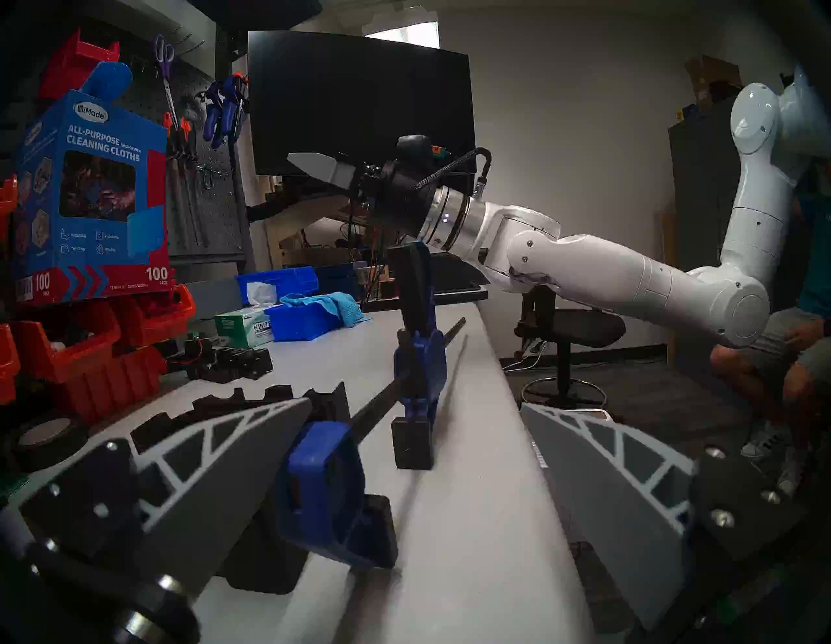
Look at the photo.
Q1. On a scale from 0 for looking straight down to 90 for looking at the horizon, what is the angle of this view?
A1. Roughly 79 degrees

